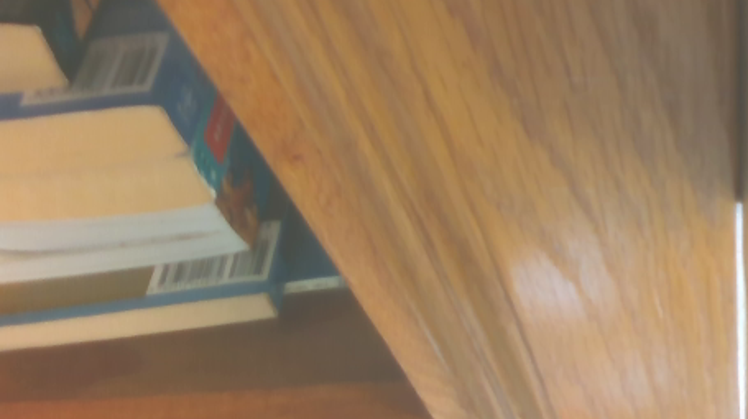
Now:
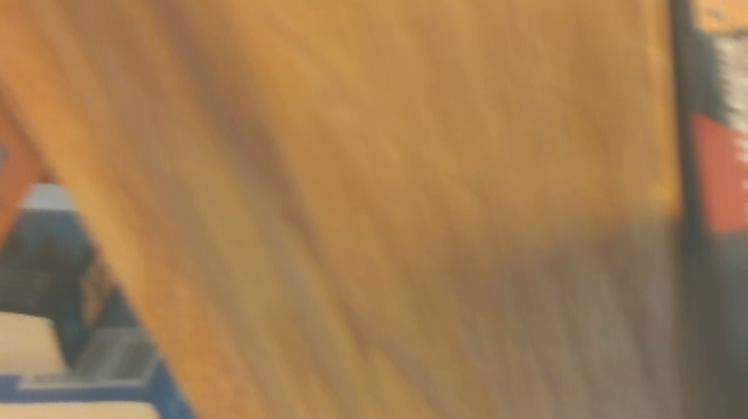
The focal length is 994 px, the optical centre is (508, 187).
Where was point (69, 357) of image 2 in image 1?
[67, 70]
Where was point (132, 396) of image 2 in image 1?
[139, 101]
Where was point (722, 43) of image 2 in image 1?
out of view
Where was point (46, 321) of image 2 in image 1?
[35, 29]
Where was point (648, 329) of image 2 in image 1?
out of view
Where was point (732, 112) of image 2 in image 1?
out of view
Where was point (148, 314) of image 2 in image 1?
out of view
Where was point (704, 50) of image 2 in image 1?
out of view
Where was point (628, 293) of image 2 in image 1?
out of view
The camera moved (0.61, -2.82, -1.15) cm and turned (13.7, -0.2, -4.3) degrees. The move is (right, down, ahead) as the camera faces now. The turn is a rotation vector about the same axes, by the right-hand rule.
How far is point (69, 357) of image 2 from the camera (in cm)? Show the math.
Match in image 1: (67, 70)
Lens distortion: small
Without the rotation = (67, 70) rotated by (-13.7, 0.2, 4.3) degrees = (74, 276)
Parallax in y = 276 - 357 = -81 px
Pixels from centre = 276 - 187 = 89 px
Depth = (focal length × move down - pixels from centre × move ahead) / parallax = (994 × (-2.82) - 89 × (-1.15)) / (-81) = (-2803.08 - (-102.35)) / (-81) = -2700.73 / (-81) = 33.3 cm
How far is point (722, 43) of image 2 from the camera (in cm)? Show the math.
Match in image 1: out of view, so can't triangulate
Estimated depth ≈ 17.8 cm
